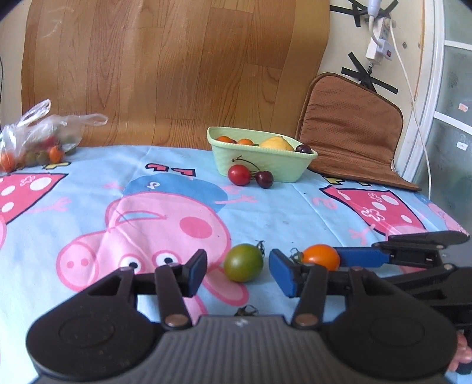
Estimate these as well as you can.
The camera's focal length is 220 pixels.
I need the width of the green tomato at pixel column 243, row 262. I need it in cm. approx. 2.8 centimetres
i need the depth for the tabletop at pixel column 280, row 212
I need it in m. approx. 0.251 metres
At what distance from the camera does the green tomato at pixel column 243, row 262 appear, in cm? approx. 14.5 centimetres
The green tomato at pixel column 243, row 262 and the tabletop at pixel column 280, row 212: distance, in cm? approx. 11.8 centimetres
